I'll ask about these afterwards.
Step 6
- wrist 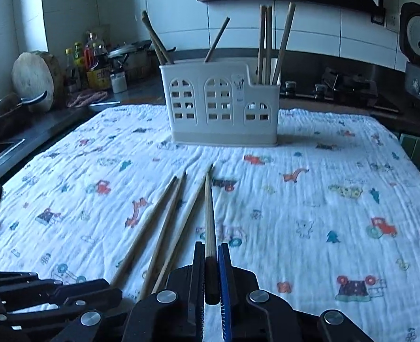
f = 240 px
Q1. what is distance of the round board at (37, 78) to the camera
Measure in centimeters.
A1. roughly 77.0 centimetres

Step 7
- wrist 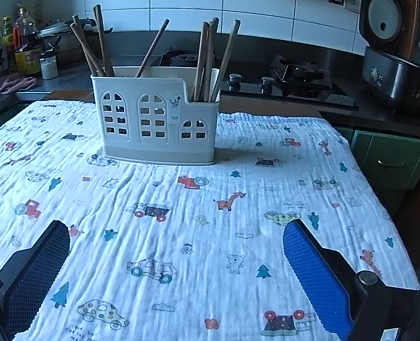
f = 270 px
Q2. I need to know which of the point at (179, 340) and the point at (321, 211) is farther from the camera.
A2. the point at (321, 211)

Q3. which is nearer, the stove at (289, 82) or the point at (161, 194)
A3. the point at (161, 194)

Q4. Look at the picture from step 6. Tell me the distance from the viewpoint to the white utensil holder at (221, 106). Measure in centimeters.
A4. roughly 38.0 centimetres

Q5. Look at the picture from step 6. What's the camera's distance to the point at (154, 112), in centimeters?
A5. roughly 60.7 centimetres

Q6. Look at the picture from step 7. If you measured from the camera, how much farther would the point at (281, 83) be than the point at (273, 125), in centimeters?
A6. roughly 32.9 centimetres

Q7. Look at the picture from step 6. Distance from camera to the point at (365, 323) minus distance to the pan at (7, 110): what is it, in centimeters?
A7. roughly -55.7 centimetres

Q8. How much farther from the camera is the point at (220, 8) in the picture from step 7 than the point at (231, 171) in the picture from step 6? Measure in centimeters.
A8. 69.1 centimetres

